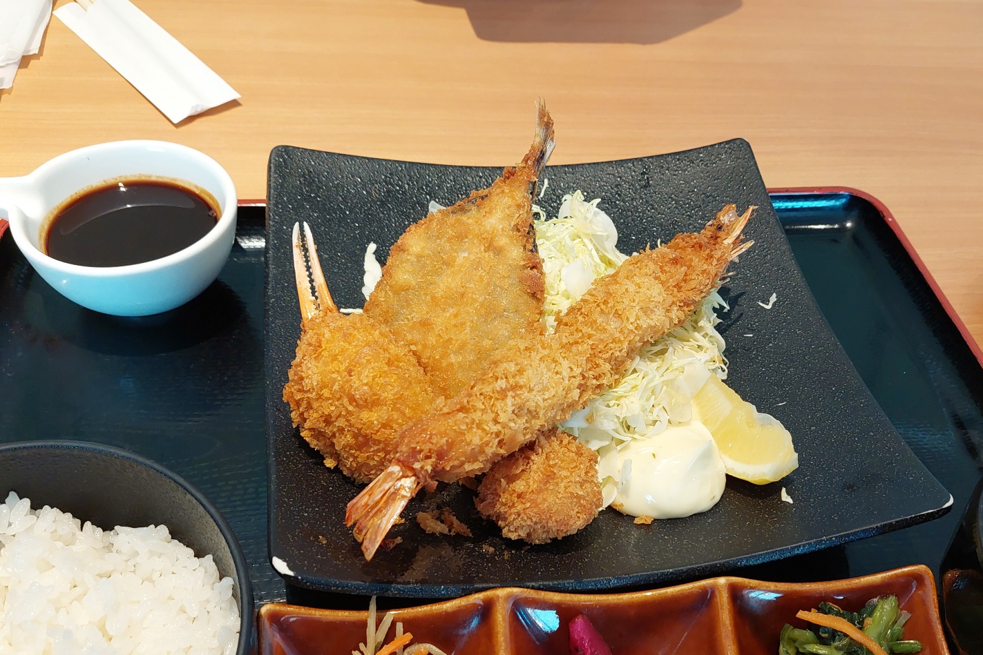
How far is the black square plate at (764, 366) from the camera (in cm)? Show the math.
Edges: (270, 512), (952, 499)
Real size ≈ 27.4 cm
Size in pixels = √((952 - 270)² + (512 - 499)²) = 682 px
Focal length ≈ 880 px
Distance = focal length · real size / size in pixels = 880 · 27.4 / 682 = 35.4 cm
